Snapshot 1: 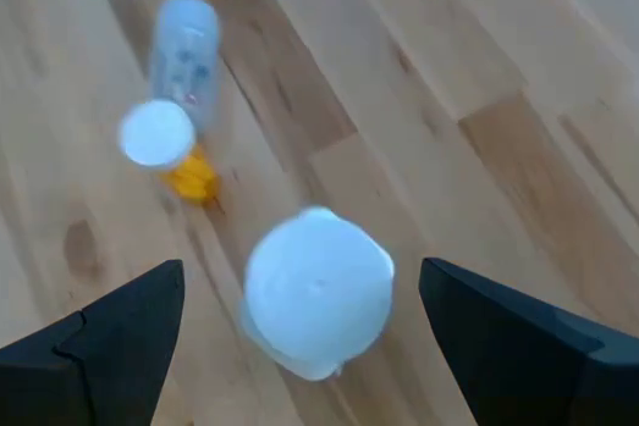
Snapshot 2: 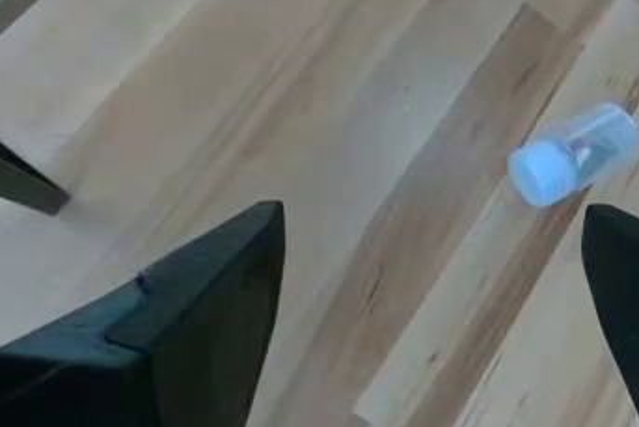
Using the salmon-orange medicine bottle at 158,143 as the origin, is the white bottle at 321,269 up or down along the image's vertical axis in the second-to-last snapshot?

down

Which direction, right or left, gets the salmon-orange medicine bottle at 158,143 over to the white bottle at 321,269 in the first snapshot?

right

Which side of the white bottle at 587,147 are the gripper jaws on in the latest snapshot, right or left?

left

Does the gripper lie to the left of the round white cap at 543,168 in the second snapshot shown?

yes

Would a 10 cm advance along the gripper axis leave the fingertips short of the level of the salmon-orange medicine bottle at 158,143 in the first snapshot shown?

no

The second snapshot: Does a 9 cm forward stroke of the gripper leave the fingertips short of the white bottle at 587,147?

yes

